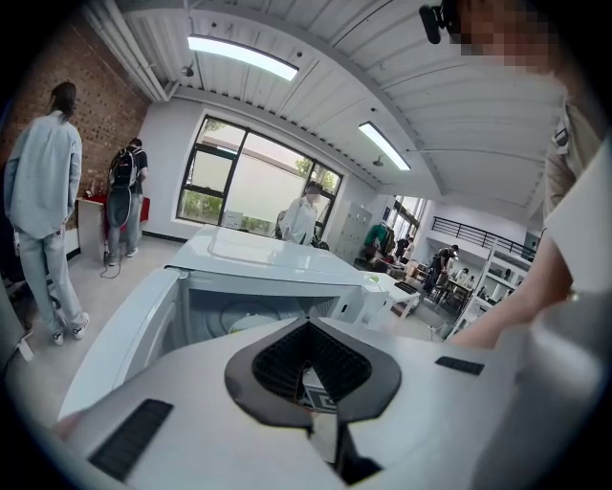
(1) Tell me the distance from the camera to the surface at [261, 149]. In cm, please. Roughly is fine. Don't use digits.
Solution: Two hundred seventy-four centimetres.
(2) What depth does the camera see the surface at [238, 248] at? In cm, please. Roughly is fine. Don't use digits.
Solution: Twenty-nine centimetres.
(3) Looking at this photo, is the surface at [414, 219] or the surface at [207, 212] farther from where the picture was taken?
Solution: The surface at [414, 219].
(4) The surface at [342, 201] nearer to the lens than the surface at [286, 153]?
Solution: Nope.
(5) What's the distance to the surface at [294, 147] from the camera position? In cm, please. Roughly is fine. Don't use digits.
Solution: Two hundred ninety-six centimetres.
